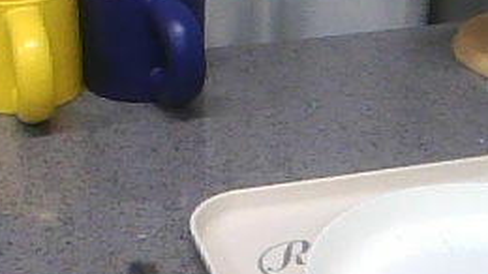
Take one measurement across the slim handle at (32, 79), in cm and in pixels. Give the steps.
Actual span ~ 7.3 cm
Endpoints: (25, 6), (37, 120)
Span in the image = sqrt((37 - 25)**2 + (120 - 6)**2) = 115 px
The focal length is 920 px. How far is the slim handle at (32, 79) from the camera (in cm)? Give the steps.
Distance = focal length * actual span / span in the image = 920 * 7.3 / 115 = 58.4 cm
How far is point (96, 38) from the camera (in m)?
0.630
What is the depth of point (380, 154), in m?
0.553
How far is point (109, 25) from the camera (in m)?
0.616
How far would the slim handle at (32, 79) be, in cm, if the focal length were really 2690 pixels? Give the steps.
Distance = focal length * actual span / span in the image = 2690 * 7.3 / 115 = 170.8 cm
